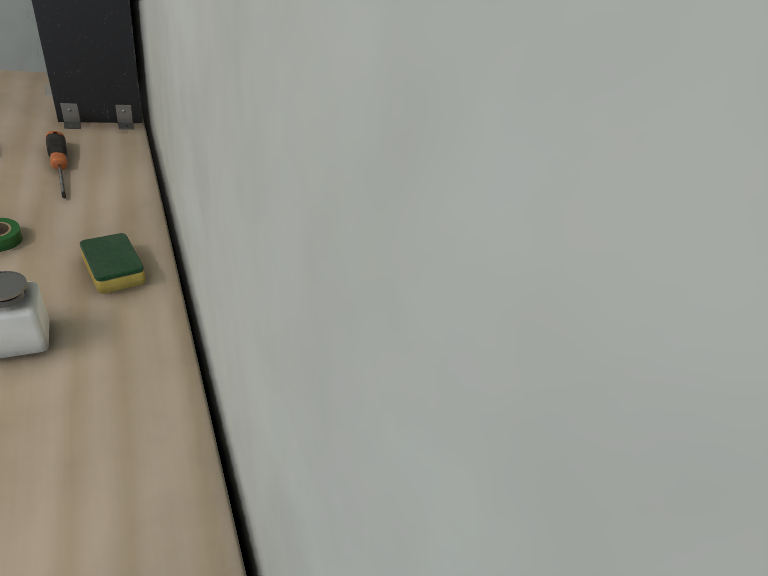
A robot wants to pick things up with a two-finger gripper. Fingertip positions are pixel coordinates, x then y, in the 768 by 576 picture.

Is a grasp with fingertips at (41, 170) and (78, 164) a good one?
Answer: Yes

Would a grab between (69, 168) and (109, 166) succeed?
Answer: No

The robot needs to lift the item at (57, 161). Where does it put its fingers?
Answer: [[42, 152], [73, 160]]

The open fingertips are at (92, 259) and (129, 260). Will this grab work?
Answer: No

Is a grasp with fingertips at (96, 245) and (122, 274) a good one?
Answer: No

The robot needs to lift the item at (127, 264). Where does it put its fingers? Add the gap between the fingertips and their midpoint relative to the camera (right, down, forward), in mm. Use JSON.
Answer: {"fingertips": [[81, 274], [143, 260]], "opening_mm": 86, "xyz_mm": [-406, -31, 753]}

